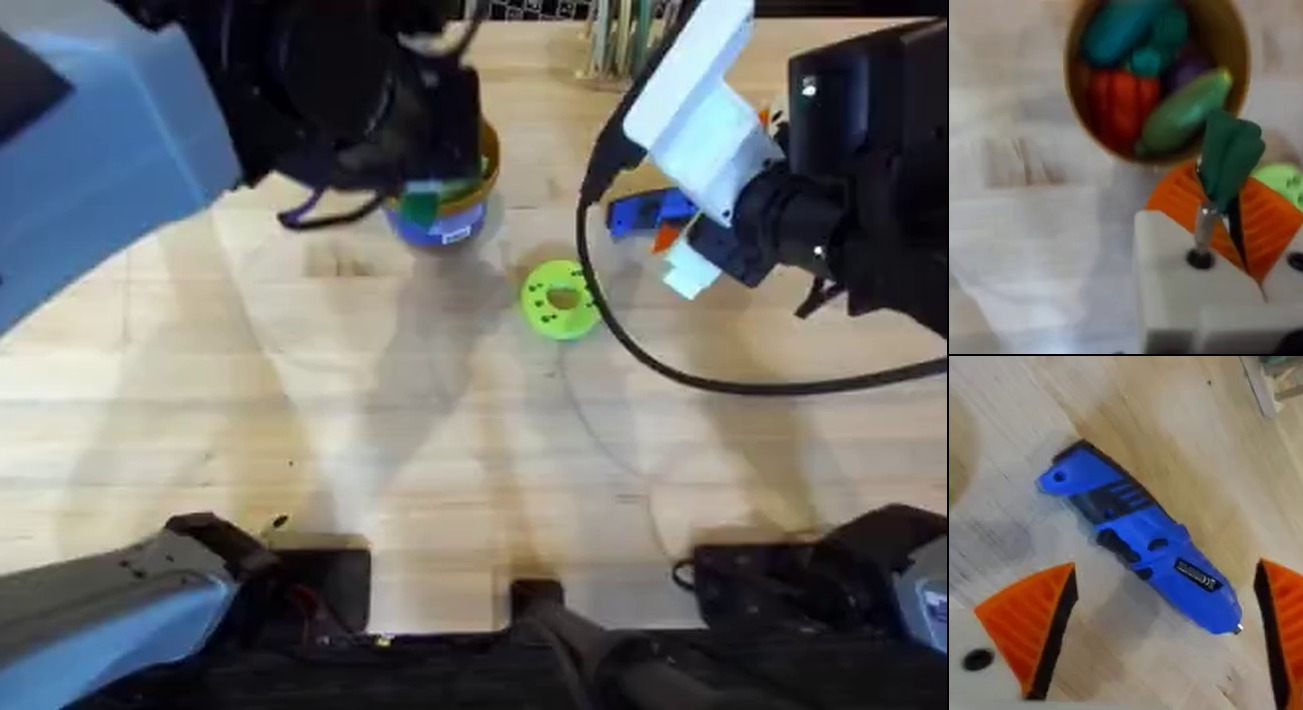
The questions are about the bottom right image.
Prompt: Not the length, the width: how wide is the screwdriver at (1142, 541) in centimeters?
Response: The screwdriver at (1142, 541): about 4.7 centimetres.

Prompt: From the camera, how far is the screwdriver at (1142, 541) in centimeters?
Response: Depth: 28.5 centimetres.

